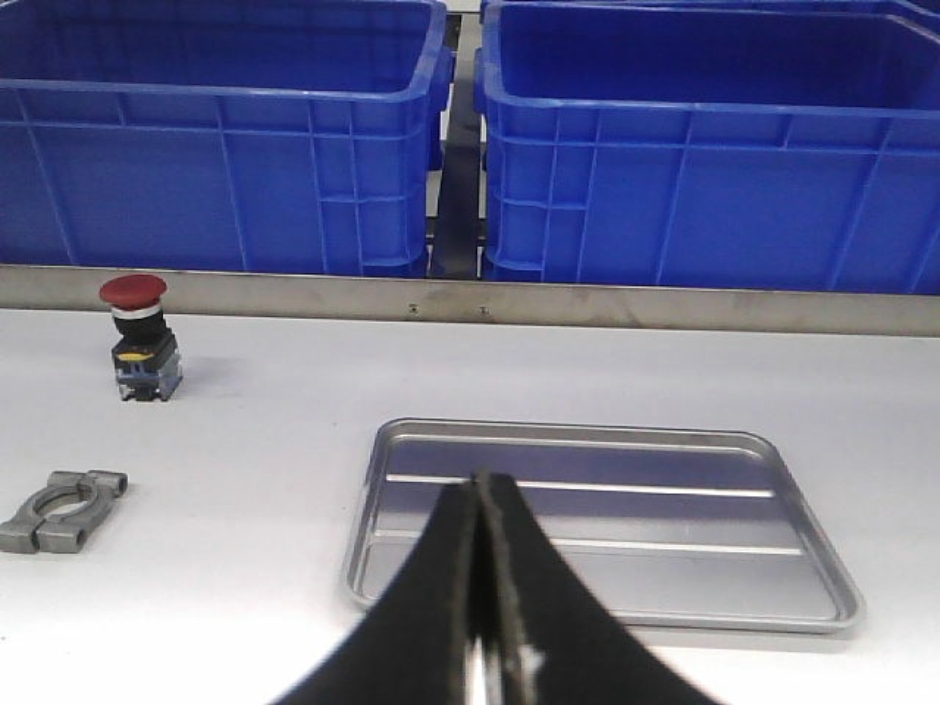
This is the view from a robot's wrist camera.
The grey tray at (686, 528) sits 377 mm from the camera.
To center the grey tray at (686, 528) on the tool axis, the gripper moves 110 mm to the right and 155 mm down.
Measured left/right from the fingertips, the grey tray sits 110 mm to the right.
